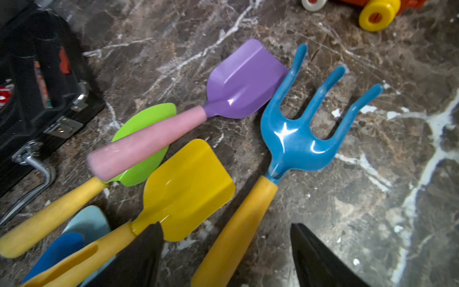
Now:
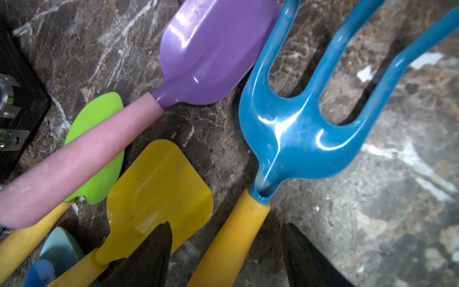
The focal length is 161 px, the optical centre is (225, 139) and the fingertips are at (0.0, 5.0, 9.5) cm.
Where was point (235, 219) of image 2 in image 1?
[254, 193]
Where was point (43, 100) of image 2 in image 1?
[102, 102]
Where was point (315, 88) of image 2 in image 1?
[307, 116]
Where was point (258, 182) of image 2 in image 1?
[271, 169]
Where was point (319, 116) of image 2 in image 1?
[310, 133]
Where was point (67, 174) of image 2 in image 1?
[143, 147]
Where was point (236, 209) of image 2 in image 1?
[255, 186]
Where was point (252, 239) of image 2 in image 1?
[265, 208]
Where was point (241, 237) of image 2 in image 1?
[258, 206]
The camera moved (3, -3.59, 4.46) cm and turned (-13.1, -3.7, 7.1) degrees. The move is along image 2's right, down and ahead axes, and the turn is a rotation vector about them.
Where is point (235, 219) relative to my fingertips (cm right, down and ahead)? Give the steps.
Match in image 1: (254, 193)
Lens distortion: small
Without the rotation = (254, 193) rotated by (13.1, 3.7, -7.1) degrees = (267, 150)
Parallax in y = 150 - 219 = -69 px
Pixels from centre = 150 - 139 = 11 px
Depth = (focal length · move down - pixels from centre · move ahead) / parallax = (161 · (-3.59) - 11 · 4.46) / (-69) = (-577.99 - 49.06) / (-69) = -627.05 / (-69) = 9.1 cm
Right of the camera ≈ 0.6 cm
Down from the camera ≈ 4.2 cm
Offset = (right, down, depth) - fingertips = (0.6, 4.2, 9.1) - (0.0, 5.0, 9.5) = (0.6, -0.8, -0.4) cm
Is that point where the fingertips would close? yes
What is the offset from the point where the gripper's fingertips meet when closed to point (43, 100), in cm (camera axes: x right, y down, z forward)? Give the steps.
Match in image 1: (102, 102)
Lens distortion: small
Without the rotation = (102, 102) rotated by (13.1, 3.7, -7.1) degrees = (104, 79)
Parallax in x = 104 - 43 = 61 px
Pixels from centre = 104 - 225 = -121 px
Depth = (focal length · move right - pixels from centre · move ahead) / parallax = (161 · 3 - (-121) · 4.46) / 61 = (483 - (-539.66)) / 61 = 1022.66 / 61 = 16.8 cm
Right of the camera ≈ -19.0 cm
Down from the camera ≈ -3.8 cm
Offset = (right, down, depth) - fingertips = (-19.0, -3.8, 16.8) - (0.0, 5.0, 9.5) = (-19.0, -8.8, 7.3) cm
Is that point where the fingertips would close? no
